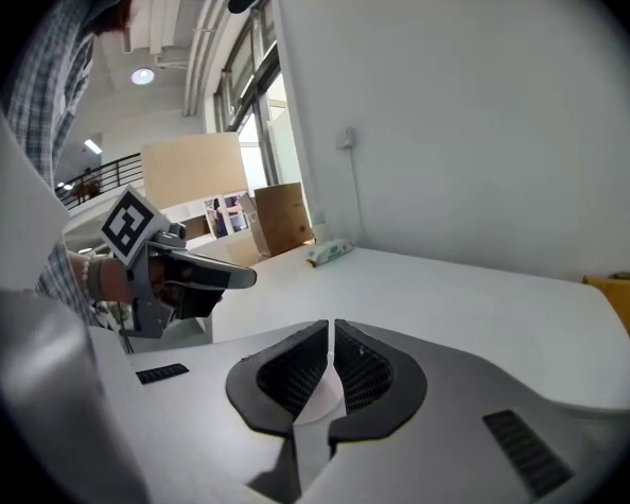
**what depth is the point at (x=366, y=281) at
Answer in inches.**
Estimated at 16.9 inches.

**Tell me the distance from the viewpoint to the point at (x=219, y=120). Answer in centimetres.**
The point at (x=219, y=120) sits about 294.4 centimetres away.

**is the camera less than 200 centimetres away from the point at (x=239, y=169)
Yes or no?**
Yes.

